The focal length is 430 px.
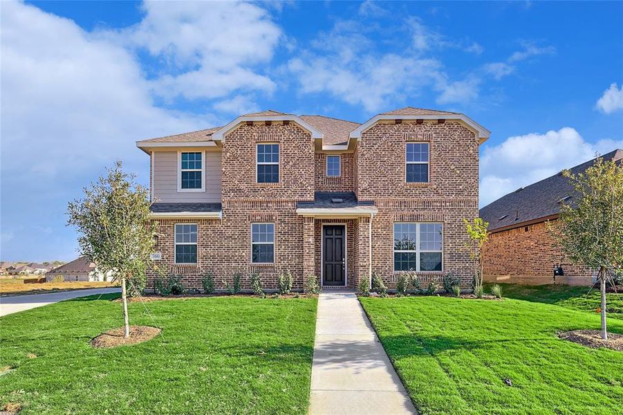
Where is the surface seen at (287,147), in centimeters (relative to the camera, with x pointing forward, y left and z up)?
(1548, 85, 217)

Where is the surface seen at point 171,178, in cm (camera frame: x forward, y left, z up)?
(1630, 536, 112)

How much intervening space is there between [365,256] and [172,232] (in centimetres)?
696

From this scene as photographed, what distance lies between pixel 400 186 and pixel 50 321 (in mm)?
11358

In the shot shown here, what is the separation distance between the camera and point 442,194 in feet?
50.3

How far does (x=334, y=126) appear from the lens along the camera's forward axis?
1916 centimetres

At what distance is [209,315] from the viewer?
34.3 feet

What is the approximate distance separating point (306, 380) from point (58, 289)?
1816 cm

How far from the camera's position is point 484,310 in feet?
37.2

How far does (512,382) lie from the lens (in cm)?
621

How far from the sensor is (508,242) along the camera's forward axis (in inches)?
832

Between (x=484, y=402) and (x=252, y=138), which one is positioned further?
(x=252, y=138)

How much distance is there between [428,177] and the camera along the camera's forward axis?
15.5 m

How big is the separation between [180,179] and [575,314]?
13534 mm

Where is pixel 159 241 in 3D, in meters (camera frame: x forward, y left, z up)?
(15.37, 5.47, -1.21)

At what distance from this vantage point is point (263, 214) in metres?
15.4

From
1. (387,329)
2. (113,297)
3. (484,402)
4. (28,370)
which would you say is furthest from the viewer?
(113,297)

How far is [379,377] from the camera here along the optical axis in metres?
6.62

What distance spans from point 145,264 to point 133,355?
7.42 ft

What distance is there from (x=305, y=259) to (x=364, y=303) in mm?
3291

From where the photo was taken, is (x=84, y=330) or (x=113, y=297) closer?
(x=84, y=330)

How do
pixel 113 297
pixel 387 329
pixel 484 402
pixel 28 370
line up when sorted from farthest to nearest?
pixel 113 297
pixel 387 329
pixel 28 370
pixel 484 402

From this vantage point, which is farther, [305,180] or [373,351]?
[305,180]
